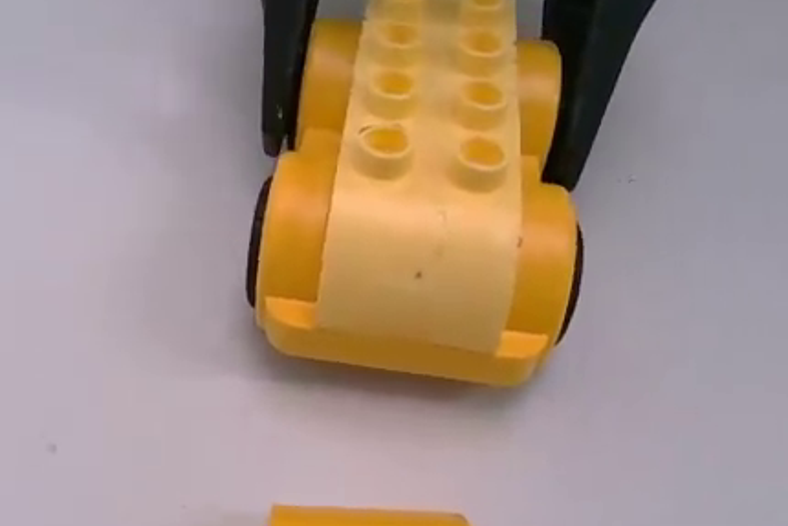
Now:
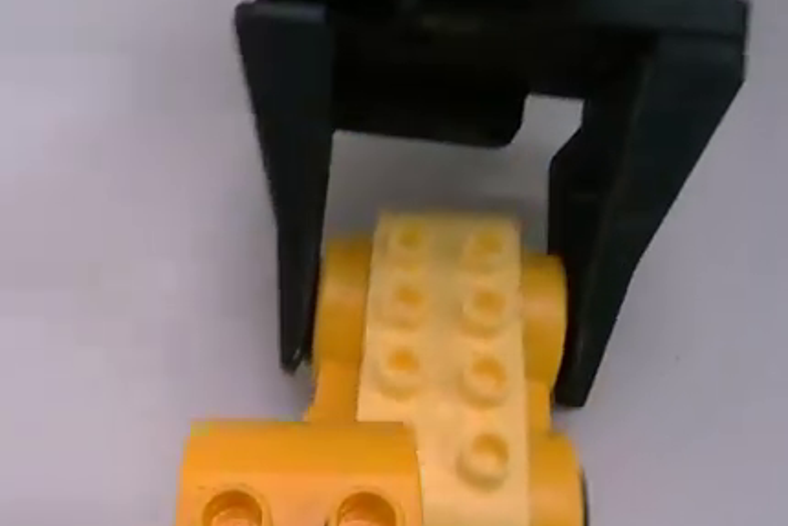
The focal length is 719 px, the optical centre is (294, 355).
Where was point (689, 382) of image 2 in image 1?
[653, 196]
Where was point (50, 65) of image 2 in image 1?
out of view
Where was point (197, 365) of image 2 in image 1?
[138, 152]
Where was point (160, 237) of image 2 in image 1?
[112, 43]
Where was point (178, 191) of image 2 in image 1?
[136, 7]
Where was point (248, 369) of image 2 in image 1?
[193, 158]
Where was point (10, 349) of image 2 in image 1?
out of view
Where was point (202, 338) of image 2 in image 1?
[147, 129]
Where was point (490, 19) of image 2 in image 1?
out of view
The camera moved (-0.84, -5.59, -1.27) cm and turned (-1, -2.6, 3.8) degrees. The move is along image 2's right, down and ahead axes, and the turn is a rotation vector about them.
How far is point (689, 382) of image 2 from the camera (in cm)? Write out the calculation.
In image 1: (653, 196)
Lens distortion: small
With the camera's turn undone = (653, 196) rotated by (1, 2.6, -3.8) degrees = (684, 154)
Disparity in y = 154 − 382 = -228 px
Pixels from centre = 154 − 355 = -201 px
Depth = (focal length × move down − pixels from centre × move ahead) / disparity = (719 × (-5.59) − (-201) × (-1.27)) / (-228) = (-4019.21 − 255.27) / (-228) = -4274.48 / (-228) = 18.7 cm
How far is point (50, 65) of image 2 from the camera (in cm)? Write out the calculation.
In image 1: out of view, so can't triangulate
Depth by eye ≈ 28.0 cm
